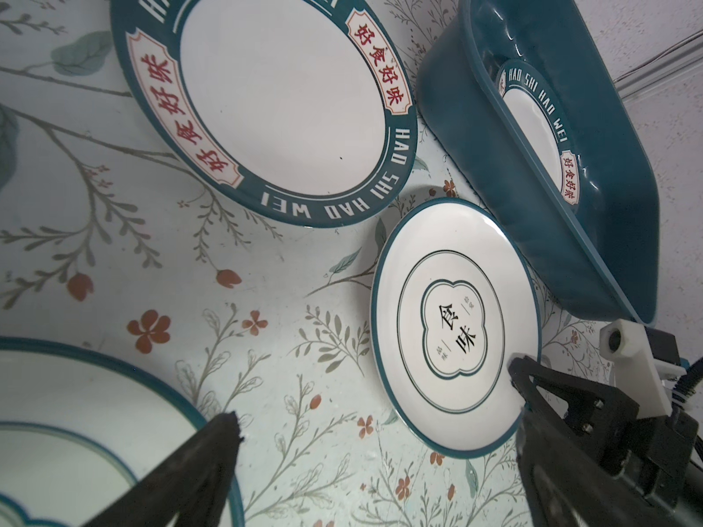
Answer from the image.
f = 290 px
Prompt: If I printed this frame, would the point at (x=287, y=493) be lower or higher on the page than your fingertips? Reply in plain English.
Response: The point at (x=287, y=493) is lower in the frame.

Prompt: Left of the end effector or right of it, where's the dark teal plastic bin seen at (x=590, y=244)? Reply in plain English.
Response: Compared with the jaws, the dark teal plastic bin seen at (x=590, y=244) is off to the right.

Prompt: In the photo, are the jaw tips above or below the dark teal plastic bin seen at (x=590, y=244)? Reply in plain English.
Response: In the photo, the jaw tips are below the dark teal plastic bin seen at (x=590, y=244).

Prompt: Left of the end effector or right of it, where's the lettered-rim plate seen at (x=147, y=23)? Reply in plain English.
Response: Compared with the jaws, the lettered-rim plate seen at (x=147, y=23) is off to the left.

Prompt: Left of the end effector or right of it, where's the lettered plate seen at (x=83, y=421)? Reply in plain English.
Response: Compared with the jaws, the lettered plate seen at (x=83, y=421) is off to the left.

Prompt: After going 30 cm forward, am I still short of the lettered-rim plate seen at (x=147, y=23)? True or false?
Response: False.

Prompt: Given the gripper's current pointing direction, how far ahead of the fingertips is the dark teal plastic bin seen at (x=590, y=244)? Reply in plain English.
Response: The along-axis distance from the fingertips to the dark teal plastic bin seen at (x=590, y=244) works out to 15.9 cm.

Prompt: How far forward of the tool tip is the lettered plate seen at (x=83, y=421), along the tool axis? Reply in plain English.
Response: The fingertips would come level with the lettered plate seen at (x=83, y=421) after a forward move of 1.9 cm.

